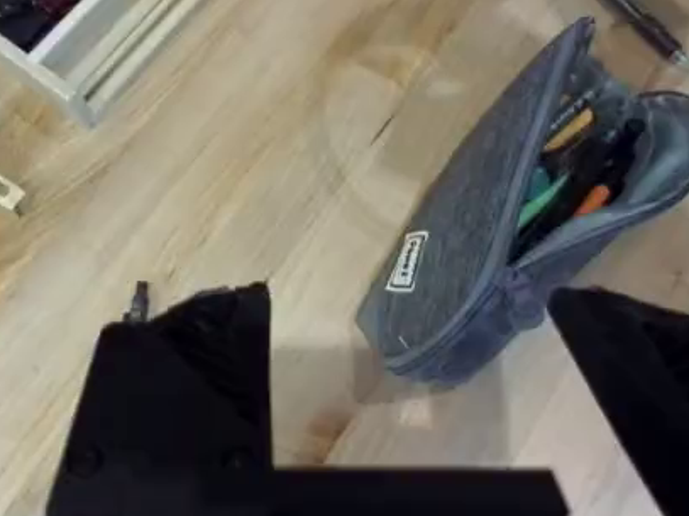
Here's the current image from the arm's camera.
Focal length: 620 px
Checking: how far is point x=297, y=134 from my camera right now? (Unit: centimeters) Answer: 42.3 centimeters
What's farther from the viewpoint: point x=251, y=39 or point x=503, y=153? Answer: point x=251, y=39
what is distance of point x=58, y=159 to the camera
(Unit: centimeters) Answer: 40.2 centimeters
